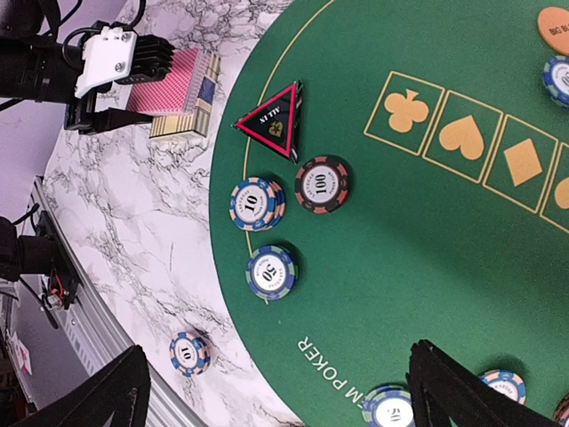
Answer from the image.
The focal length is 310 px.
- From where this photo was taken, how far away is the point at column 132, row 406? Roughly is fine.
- Somewhere near 8 cm.
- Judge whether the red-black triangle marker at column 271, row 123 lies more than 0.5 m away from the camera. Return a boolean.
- False
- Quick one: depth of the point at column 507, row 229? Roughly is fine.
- The camera is 16 cm from the point at column 507, row 229.
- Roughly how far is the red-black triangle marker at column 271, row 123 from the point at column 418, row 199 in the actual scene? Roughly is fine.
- I get 12 cm.
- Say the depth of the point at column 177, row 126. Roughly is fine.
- Its depth is about 27 cm.
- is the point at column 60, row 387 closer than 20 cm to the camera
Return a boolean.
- False
